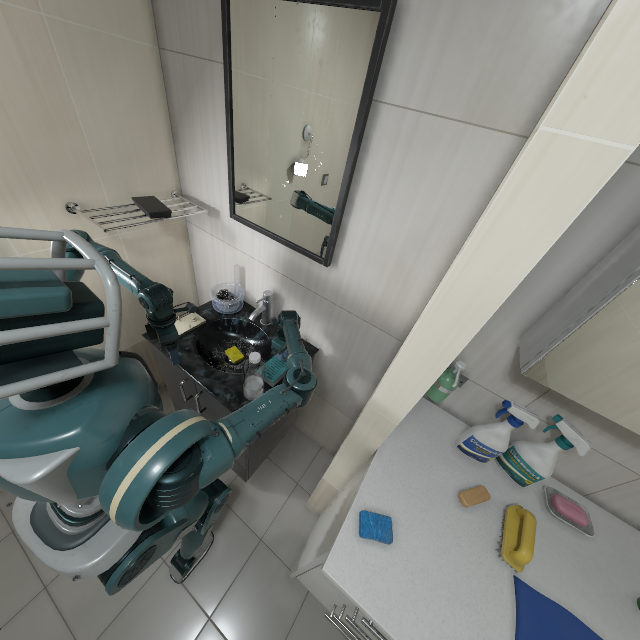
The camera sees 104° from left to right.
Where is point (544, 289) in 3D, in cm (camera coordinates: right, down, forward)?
(54.4, -7.4, 60.2)

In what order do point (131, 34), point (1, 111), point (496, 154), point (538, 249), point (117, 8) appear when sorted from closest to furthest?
point (538, 249) → point (496, 154) → point (1, 111) → point (117, 8) → point (131, 34)

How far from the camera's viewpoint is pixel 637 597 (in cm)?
62.7

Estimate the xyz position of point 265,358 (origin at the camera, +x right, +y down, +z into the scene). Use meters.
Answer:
(-0.245, 0.173, 1.115)

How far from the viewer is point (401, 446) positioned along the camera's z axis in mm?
799

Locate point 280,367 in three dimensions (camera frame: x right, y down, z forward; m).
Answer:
(-0.162, 0.195, 1.020)

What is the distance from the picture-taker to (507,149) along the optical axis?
20.66 inches

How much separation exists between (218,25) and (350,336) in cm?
106.5

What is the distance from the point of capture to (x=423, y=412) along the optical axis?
911 millimetres

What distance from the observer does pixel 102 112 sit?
839 millimetres

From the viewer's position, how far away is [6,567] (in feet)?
3.38

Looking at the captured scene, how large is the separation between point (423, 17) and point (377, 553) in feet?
3.85

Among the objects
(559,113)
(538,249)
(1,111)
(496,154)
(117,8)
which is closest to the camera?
(559,113)

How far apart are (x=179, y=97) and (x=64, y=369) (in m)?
1.09

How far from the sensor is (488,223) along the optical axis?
13.68 inches

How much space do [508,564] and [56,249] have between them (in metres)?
1.17

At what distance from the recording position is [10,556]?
1054 mm

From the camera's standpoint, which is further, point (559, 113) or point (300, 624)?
point (300, 624)

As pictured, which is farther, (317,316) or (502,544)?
(317,316)

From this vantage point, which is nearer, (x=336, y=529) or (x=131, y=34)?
(x=336, y=529)

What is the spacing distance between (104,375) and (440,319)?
0.60 meters

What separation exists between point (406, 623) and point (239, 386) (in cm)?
74.9

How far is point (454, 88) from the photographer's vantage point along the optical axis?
525 mm
